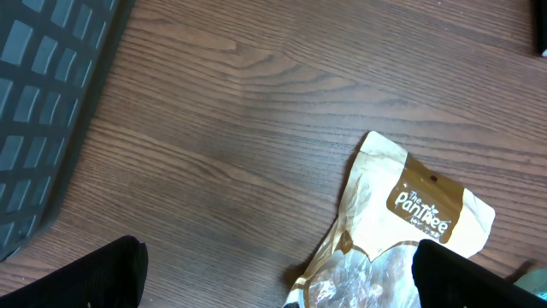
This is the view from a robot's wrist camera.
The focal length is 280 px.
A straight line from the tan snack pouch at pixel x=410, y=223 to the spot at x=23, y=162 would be 33 centimeters long.
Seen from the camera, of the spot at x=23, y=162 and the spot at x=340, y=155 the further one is the spot at x=340, y=155.
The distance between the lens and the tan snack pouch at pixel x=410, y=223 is 26 centimeters.
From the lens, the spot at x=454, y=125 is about 29 centimeters away.
